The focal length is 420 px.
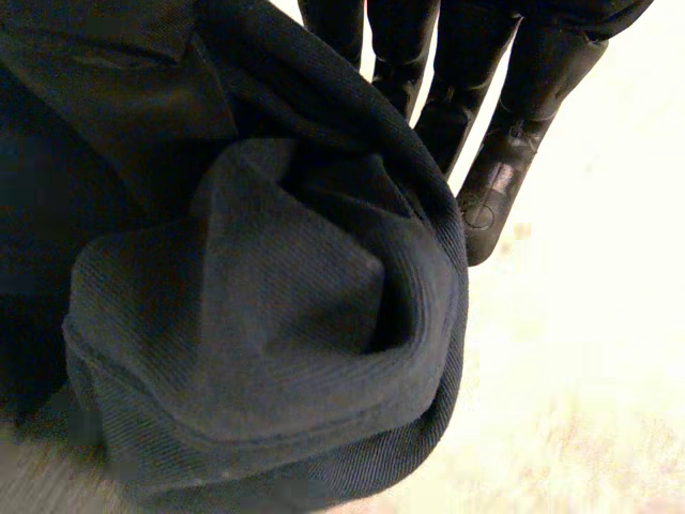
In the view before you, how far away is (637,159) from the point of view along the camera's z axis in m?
0.466

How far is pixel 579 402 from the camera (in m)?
0.537

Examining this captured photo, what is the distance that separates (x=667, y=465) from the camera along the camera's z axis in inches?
21.35

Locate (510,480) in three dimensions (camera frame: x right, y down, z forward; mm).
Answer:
(234, 310, 572)

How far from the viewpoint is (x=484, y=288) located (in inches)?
20.38

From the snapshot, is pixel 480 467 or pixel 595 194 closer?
pixel 595 194

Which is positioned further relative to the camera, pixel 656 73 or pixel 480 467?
pixel 480 467

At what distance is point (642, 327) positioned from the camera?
508mm

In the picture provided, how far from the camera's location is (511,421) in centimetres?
55.2

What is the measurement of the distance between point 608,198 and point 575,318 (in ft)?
0.486

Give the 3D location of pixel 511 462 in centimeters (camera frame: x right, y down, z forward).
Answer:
(23.3, 28.2, 56.5)

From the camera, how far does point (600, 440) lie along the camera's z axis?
0.545 meters

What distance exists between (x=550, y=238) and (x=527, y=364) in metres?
0.164

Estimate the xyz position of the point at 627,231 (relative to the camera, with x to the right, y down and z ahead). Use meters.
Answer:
(0.336, -0.025, 0.485)

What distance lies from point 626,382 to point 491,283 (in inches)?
8.50

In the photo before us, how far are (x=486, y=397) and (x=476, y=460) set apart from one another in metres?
0.096

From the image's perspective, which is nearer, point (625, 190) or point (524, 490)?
point (625, 190)

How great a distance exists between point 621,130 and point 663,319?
0.234m

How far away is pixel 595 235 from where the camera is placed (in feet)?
1.608

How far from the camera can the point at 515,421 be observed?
0.552m

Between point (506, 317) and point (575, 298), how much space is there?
0.084 metres
